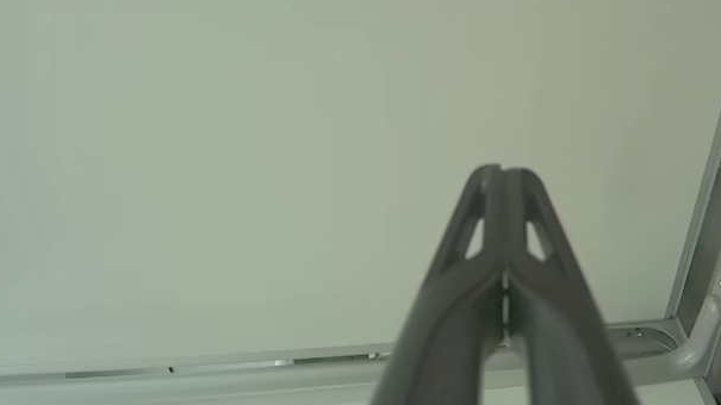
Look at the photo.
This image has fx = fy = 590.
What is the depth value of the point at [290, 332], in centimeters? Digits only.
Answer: 103.1
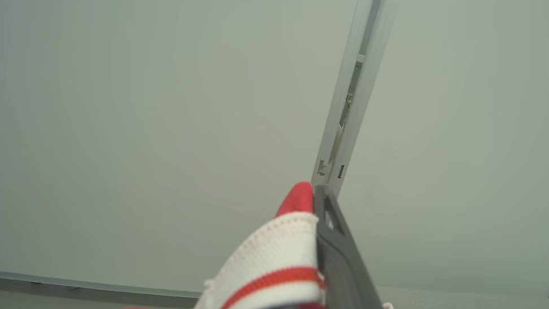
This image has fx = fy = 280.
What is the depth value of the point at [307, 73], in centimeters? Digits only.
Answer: 62.6
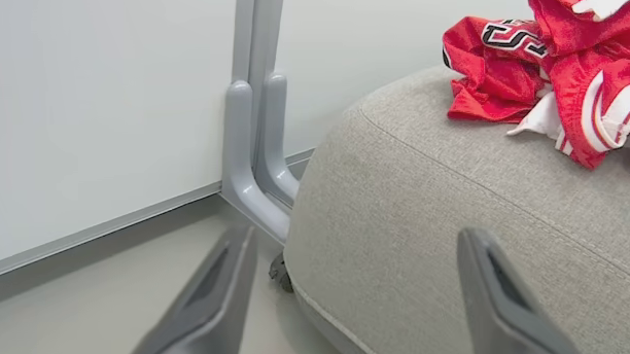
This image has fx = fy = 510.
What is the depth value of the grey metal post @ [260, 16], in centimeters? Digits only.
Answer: 68.9
